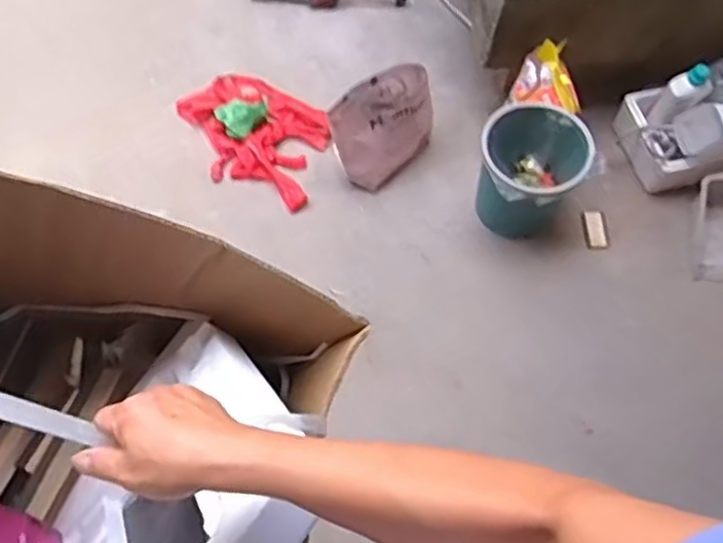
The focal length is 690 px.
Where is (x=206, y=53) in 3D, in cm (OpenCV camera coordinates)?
(-44.3, -62.2, 196.7)

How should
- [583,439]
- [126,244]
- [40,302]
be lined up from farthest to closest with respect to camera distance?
[583,439], [40,302], [126,244]

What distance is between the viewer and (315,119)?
71.84 inches

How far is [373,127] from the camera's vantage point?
1665 mm

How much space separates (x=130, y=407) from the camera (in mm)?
452

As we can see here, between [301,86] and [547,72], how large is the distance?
67.0 centimetres

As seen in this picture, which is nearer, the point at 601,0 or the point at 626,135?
the point at 601,0

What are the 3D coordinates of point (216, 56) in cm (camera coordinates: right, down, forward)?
(-41.6, -61.5, 196.4)

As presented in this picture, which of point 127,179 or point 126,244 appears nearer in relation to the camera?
point 126,244

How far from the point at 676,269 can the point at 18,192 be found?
158.1 cm

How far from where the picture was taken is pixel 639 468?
1535 millimetres

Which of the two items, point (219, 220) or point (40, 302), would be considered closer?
point (40, 302)

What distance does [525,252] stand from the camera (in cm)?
173.9

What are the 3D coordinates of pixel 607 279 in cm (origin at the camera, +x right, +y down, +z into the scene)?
(61.8, 1.9, 172.4)

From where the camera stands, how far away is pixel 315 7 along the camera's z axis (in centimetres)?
203.8

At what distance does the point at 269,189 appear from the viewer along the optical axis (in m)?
1.756

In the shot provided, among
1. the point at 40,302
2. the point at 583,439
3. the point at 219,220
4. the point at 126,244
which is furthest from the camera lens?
the point at 219,220

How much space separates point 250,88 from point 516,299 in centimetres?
91.7

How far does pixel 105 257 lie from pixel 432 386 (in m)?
1.057

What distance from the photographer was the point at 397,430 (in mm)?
1584

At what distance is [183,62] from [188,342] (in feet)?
4.511

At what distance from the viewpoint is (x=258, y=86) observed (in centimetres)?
189.7

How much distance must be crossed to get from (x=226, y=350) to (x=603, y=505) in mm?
449
